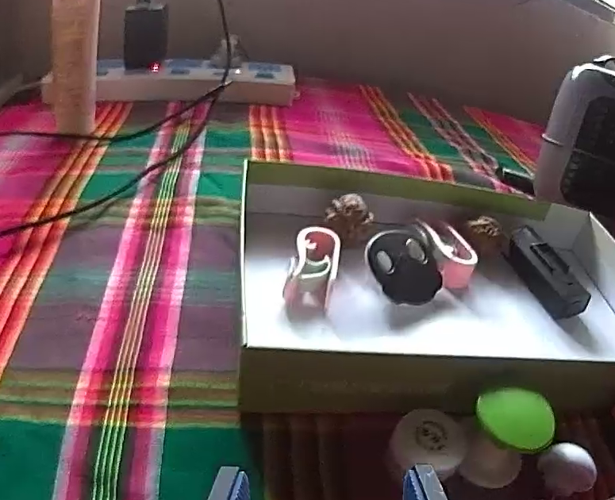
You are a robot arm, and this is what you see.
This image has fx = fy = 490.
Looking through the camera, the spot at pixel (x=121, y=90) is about 17.2 inches away.
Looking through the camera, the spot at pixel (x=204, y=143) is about 14.5 inches away.
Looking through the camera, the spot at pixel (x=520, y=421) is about 6.1 inches away.
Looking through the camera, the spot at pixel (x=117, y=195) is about 11.4 inches away.
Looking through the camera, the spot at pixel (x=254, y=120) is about 16.7 inches away.
